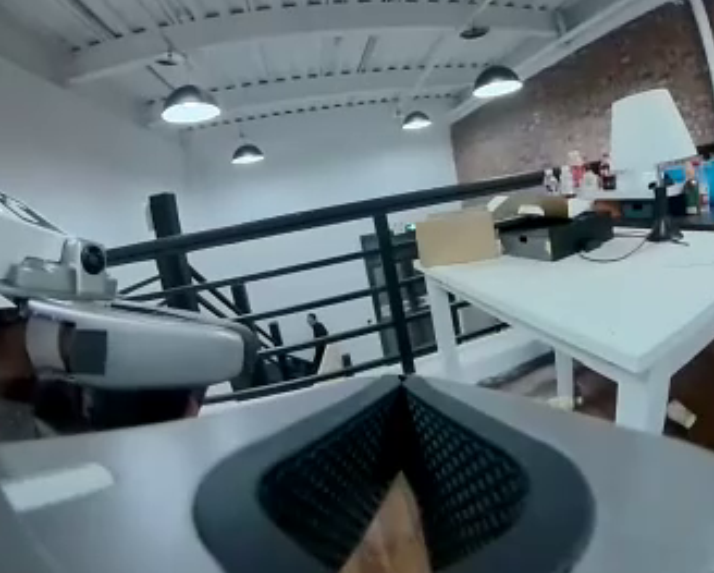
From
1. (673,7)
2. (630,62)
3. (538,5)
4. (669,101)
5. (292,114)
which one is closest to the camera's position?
(669,101)

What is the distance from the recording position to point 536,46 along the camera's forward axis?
3.429 m

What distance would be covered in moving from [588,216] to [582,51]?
3812 mm

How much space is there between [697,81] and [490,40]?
2964 millimetres

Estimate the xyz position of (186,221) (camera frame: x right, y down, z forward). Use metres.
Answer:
(-3.227, -1.107, 5.874)

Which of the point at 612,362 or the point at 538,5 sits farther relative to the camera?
the point at 538,5

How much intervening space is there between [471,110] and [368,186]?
2.562 m

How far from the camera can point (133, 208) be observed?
405.2 cm

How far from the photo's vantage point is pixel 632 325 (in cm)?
35.3

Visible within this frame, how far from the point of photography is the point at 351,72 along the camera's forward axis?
174.29 inches

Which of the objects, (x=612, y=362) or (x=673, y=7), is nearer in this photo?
(x=612, y=362)

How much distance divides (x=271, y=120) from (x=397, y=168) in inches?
104.18

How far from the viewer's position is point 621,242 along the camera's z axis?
686mm

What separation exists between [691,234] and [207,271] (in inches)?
266.52

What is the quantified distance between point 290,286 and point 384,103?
13.523 feet

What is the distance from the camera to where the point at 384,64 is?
13.900 ft

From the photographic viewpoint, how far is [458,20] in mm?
2663

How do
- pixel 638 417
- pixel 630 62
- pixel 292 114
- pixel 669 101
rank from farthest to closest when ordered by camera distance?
pixel 292 114 → pixel 630 62 → pixel 669 101 → pixel 638 417

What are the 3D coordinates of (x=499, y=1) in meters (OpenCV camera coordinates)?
(1.551, -3.169, 2.580)

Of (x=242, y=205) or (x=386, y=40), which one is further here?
(x=242, y=205)

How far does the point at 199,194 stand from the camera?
5.817 metres

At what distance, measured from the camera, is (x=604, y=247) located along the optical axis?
691 millimetres

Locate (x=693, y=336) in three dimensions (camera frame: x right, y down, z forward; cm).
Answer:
(41.9, 9.0, 30.1)
